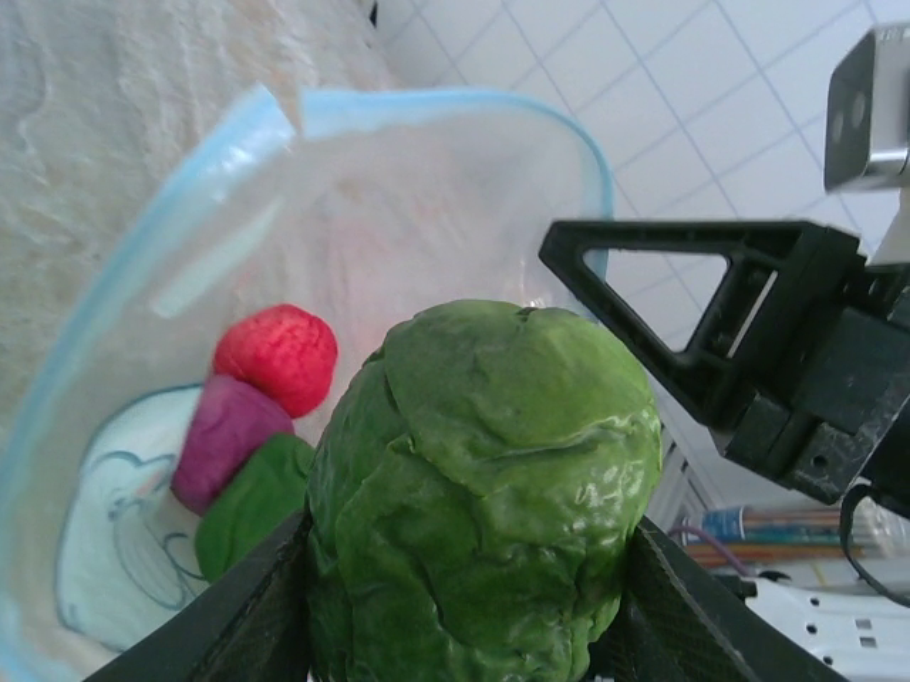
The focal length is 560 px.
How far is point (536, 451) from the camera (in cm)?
7.3
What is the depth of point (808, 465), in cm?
13.5
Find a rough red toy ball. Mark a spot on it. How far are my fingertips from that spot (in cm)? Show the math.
Where the fingertips would meet: pixel (461, 535), depth: about 9.6 cm
Rough red toy ball: pixel (277, 355), depth: about 31.9 cm
Ahead = object depth - fingertip depth = 31.9 - 9.6 = 22.3 cm
Right of the fingertips: about -10.2 cm
Down from the fingertips: about -2.6 cm
Straight-line distance = sqrt(ahead^2 + right^2 + down^2) = sqrt(22.3^2 + (-10.2)^2 + (-2.6)^2) = 24.7 cm
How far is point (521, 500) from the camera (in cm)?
7.0
